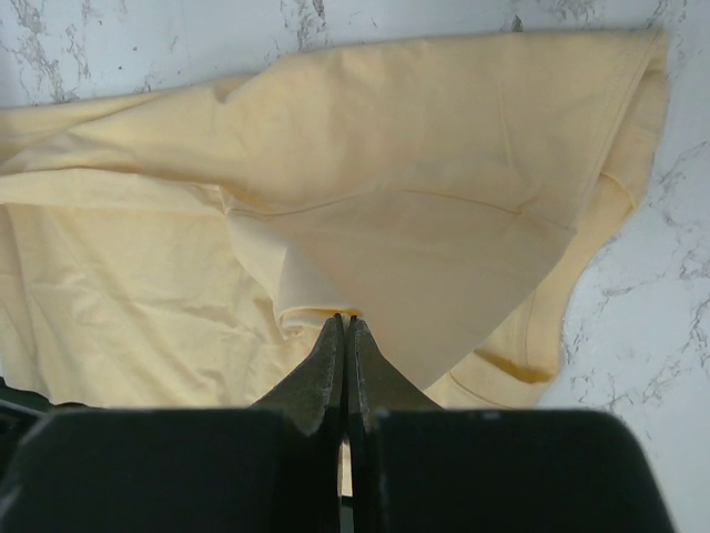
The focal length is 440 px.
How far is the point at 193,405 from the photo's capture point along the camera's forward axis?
0.442m

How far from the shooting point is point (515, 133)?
0.870ft

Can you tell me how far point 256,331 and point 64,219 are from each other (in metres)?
0.242

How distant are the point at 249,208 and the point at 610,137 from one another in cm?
24.6

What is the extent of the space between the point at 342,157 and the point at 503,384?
0.635 feet

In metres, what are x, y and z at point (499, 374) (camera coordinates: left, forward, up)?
(-0.102, 0.301, -0.074)

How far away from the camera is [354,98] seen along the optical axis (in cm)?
28.5

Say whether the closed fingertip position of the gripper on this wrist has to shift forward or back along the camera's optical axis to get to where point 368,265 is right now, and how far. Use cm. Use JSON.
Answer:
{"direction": "forward", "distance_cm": 14.9}

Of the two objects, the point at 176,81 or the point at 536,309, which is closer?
the point at 536,309

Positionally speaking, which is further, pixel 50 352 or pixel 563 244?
pixel 50 352

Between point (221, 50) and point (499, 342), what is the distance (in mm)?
292

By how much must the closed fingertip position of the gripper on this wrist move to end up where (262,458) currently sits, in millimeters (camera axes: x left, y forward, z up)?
(5, -116, 6)

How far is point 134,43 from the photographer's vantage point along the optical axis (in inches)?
13.62

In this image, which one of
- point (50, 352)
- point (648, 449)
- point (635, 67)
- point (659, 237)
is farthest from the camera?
point (50, 352)

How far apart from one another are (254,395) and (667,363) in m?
0.318

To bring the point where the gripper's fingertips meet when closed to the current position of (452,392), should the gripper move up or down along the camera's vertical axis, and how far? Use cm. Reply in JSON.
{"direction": "down", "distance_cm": 7.1}

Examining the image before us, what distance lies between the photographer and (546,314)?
282 mm

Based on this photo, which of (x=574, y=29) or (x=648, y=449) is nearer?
(x=574, y=29)

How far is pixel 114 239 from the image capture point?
1.364 feet

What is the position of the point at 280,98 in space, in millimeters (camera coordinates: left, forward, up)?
(50, 296, 115)

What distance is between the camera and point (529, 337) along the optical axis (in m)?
0.290

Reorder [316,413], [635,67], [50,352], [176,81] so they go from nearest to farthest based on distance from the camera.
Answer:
1. [316,413]
2. [635,67]
3. [176,81]
4. [50,352]

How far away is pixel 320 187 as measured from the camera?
0.311m

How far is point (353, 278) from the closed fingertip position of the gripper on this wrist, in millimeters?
151

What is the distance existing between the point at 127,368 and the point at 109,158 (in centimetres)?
22.6

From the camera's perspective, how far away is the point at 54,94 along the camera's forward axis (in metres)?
0.392

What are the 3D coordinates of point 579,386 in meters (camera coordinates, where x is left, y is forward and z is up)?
(-0.157, 0.298, -0.083)
